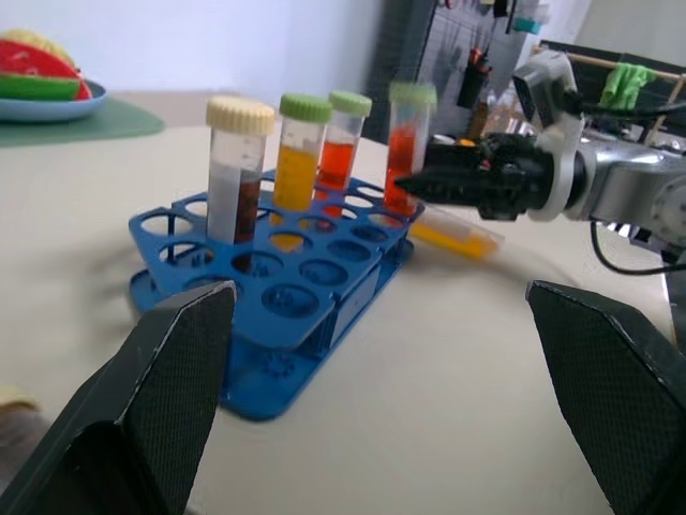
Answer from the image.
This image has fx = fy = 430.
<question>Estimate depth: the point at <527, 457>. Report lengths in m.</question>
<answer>0.211 m</answer>
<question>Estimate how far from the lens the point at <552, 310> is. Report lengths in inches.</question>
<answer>3.6 in</answer>
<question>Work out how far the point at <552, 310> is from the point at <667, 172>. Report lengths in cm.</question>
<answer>31.4 cm</answer>
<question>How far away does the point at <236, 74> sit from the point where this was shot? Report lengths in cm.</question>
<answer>87.8 cm</answer>
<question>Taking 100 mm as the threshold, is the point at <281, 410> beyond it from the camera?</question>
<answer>yes</answer>
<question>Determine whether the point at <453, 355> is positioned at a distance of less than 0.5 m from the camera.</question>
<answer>yes</answer>
